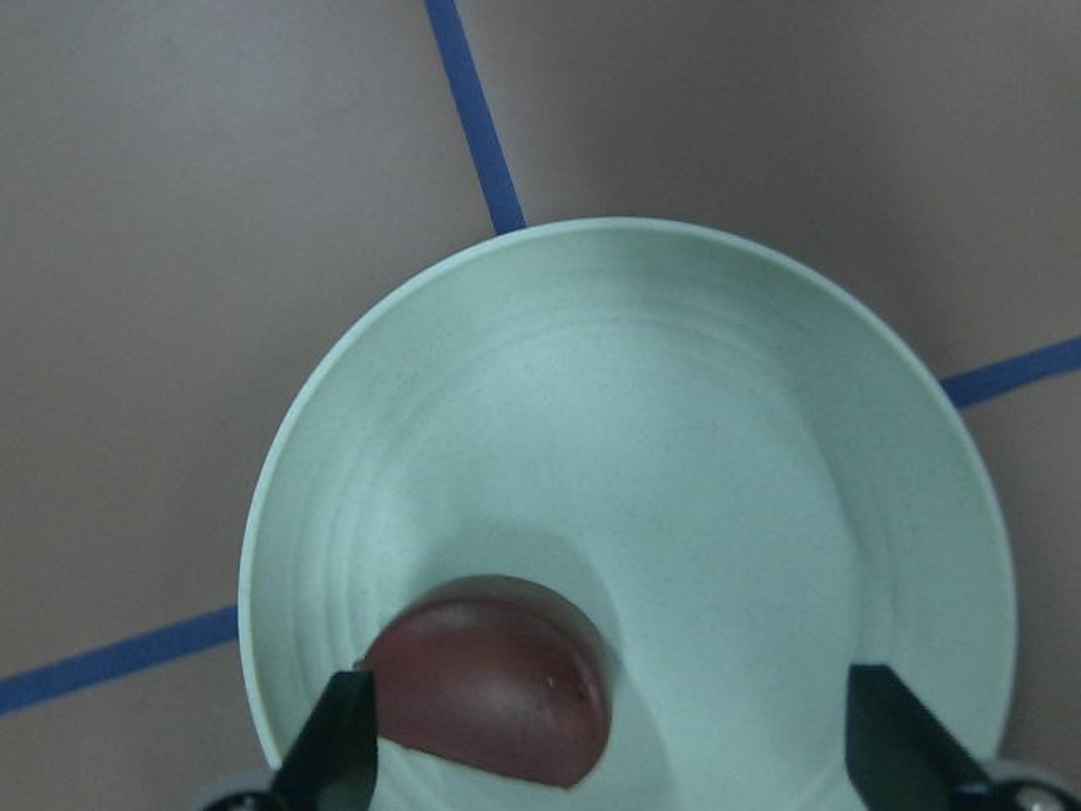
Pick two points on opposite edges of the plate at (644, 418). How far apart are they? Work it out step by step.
Physical size ≈ 19.6 cm
Edge pixels: (250, 514), (999, 514)
Size in the image = 999 - 250 = 749 px
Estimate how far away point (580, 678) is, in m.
0.189
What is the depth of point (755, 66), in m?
0.256
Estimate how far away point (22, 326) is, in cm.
24.8
